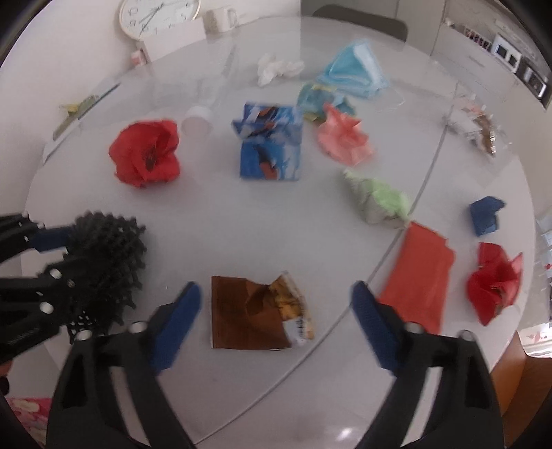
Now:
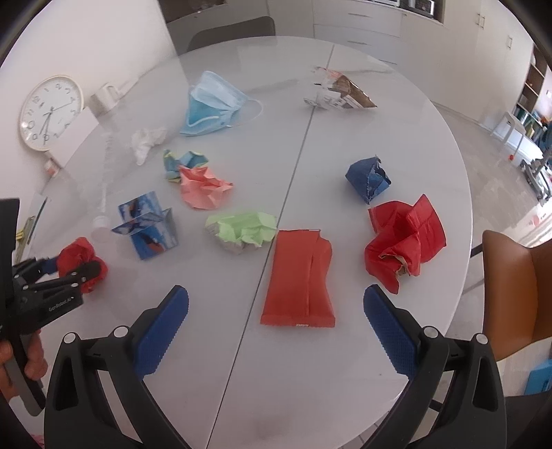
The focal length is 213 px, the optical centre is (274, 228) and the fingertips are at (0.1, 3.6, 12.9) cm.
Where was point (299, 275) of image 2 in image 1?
[425, 273]
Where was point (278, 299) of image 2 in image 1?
[401, 289]
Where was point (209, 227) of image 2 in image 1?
[352, 180]
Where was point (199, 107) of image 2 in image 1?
[351, 64]
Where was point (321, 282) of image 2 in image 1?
[442, 290]
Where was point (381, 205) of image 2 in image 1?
[489, 244]
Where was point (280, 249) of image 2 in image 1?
[410, 239]
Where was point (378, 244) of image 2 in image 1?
[482, 276]
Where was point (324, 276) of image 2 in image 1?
[444, 285]
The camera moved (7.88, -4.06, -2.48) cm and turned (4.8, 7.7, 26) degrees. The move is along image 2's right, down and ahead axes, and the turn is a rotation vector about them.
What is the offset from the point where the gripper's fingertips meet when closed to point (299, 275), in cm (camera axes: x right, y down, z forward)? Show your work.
Match in image 1: (425, 273)
Lens distortion: too large to triangulate
Depth ≈ 15.8 cm
Right of the camera = (x - centre x) · depth / focal length = (299 - 274) · 15.8 / 213 = 1.9 cm
Down from the camera = (y - centre y) · depth / focal length = (275 - 228) · 15.8 / 213 = 3.5 cm
From the fingertips = (right, down, depth) - fingertips = (1.9, 3.5, 15.8) - (0.1, 3.6, 12.9) = (1.8, -0.1, 2.9) cm
Is that point where the fingertips would close? no
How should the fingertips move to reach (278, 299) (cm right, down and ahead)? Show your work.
Match in image 1: (401, 289)
Lens distortion: too large to triangulate
Depth ≈ 15.6 cm
Right of the camera ≈ 0.3 cm
Down from the camera ≈ 5.5 cm
From the fingertips = (right, down, depth) - fingertips = (0.3, 5.5, 15.6) - (0.1, 3.6, 12.9) = (0.2, 1.9, 2.7) cm
Is that point where the fingertips would close? no
